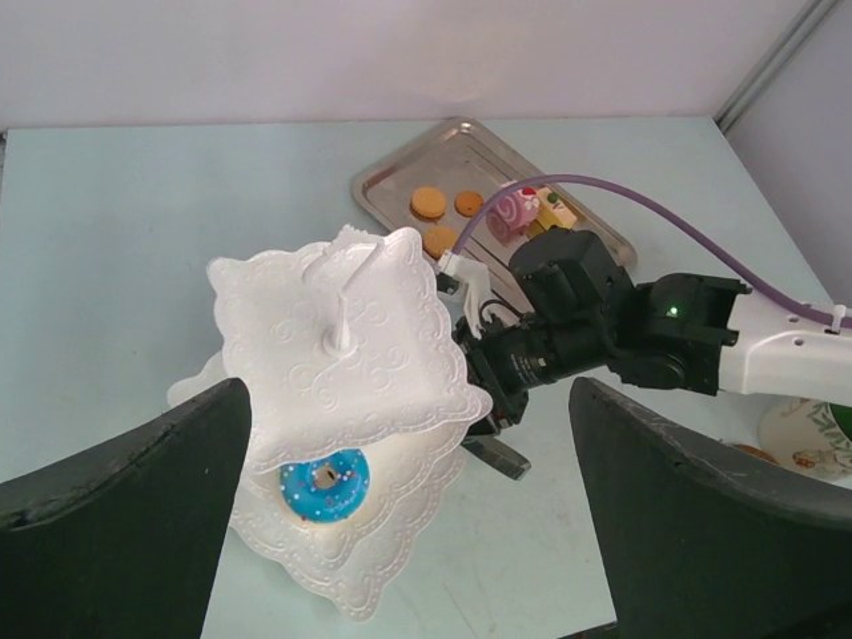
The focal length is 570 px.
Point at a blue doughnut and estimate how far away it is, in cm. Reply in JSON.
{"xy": [324, 485], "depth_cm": 41.8}
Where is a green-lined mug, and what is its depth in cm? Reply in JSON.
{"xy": [830, 439], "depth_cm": 61.8}
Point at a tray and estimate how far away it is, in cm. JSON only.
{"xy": [457, 159], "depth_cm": 84.7}
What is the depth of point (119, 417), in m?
0.574
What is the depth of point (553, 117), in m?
0.936
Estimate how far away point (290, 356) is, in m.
0.363
